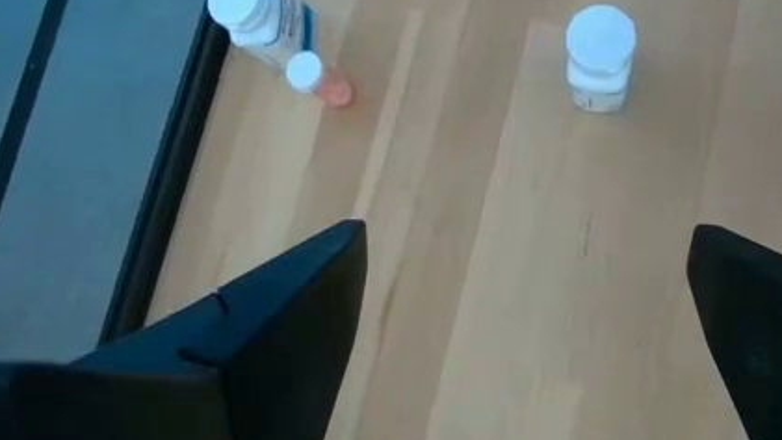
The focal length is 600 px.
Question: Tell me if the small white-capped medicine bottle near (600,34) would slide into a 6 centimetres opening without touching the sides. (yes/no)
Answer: Yes

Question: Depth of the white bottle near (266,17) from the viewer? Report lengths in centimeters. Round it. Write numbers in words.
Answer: Forty-one centimetres

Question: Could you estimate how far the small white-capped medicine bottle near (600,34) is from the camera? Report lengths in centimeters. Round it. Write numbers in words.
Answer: Thirty-four centimetres

